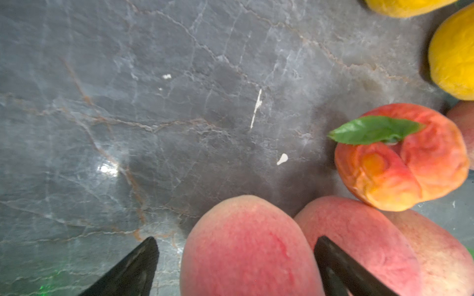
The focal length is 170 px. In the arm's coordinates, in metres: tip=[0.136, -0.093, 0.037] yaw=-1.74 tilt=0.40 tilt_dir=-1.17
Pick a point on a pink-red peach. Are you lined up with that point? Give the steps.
Pink-red peach: at (247, 253)
Spot straight below the gripper: (220, 209)
Offset right in the picture: about -0.002 m
Offset up in the picture: about 0.013 m (as if seen from straight overhead; perspective puts the point's pixel below the landing spot)
Picture right, in the arm's axes = (cos(yaw), sin(yaw)) = (cos(-1.74), sin(-1.74)) = (-0.168, -0.986)
Picture up, in the arm's axes = (-sin(yaw), cos(yaw)) = (0.986, -0.168)
Move = offset right * picture right + offset up * picture up = -0.002 * (-0.168, -0.986) + 0.013 * (0.986, -0.168) = (0.013, 0.000) m
Target = tip + move = (0.136, -0.093) + (0.013, 0.000) = (0.149, -0.093) m
Distance to move = sqrt(0.013^2 + 0.000^2) = 0.013 m
Lined up (within 0.02 m)? 0.013 < 0.02, so yes
